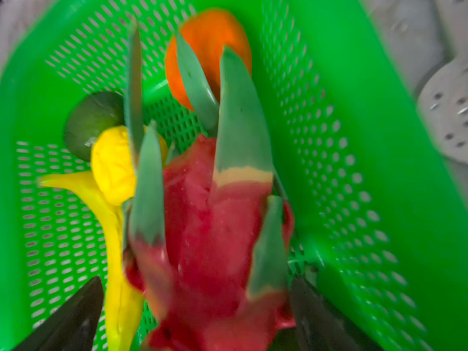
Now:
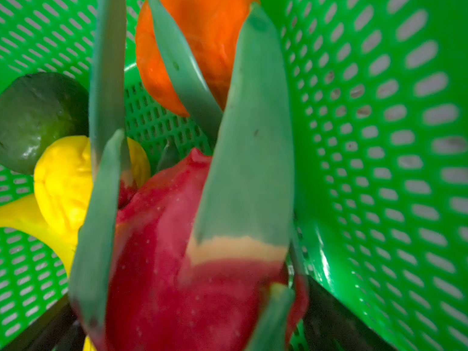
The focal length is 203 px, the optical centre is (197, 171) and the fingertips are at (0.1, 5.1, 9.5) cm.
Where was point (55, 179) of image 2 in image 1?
[105, 150]
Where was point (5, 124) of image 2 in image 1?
[77, 122]
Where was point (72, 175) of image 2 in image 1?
[115, 146]
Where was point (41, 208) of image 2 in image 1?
[94, 172]
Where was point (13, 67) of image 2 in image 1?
[84, 89]
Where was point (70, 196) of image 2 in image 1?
[114, 160]
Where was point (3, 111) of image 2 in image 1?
[77, 114]
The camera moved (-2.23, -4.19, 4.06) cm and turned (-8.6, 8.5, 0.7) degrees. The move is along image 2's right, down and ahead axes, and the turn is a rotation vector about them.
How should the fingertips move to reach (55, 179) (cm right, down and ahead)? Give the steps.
Same point in image 1: (105, 150)
Lens distortion: small
With the camera's turn undone = (105, 150) rotated by (8.6, -8.5, -0.7) degrees = (62, 117)
Disparity in y = 117 - 179 = -62 px
Pixels from centre = 117 - 171 = -54 px
Depth = (focal length · move down - pixels from centre · move ahead) / disparity = (203 · (-4.19) - (-54) · 4.06) / (-62) = (-850.57 - (-219.24)) / (-62) = -631.33 / (-62) = 10.2 cm
Right of the camera = (x - centre x) · depth / focal length = (55 - 197) · 10.2 / 203 = -7.1 cm
Down from the camera = (y - centre y) · depth / focal length = (179 - 171) · 10.2 / 203 = 0.4 cm
From the fingertips = (right, down, depth) - fingertips = (-7.1, 0.4, 10.2) - (0.1, 5.1, 9.5) = (-7.2, -4.7, 0.7) cm
Between the fingers? no
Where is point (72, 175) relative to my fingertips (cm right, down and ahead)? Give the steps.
Same point in image 1: (115, 146)
Lens distortion: small
With the camera's turn undone = (115, 146) rotated by (8.6, -8.5, -0.7) degrees = (73, 112)
Disparity in y = 112 - 175 = -63 px
Pixels from centre = 112 - 171 = -59 px
Depth = (focal length · move down - pixels from centre · move ahead) / disparity = (203 · (-4.19) - (-59) · 4.06) / (-63) = (-850.57 - (-239.54)) / (-63) = -611.03 / (-63) = 9.7 cm
Right of the camera = (x - centre x) · depth / focal length = (72 - 197) · 9.7 / 203 = -6.0 cm
Down from the camera = (y - centre y) · depth / focal length = (175 - 171) · 9.7 / 203 = 0.2 cm
From the fingertips = (right, down, depth) - fingertips = (-6.0, 0.2, 9.7) - (0.1, 5.1, 9.5) = (-6.1, -4.9, 0.2) cm
Between the fingers? no
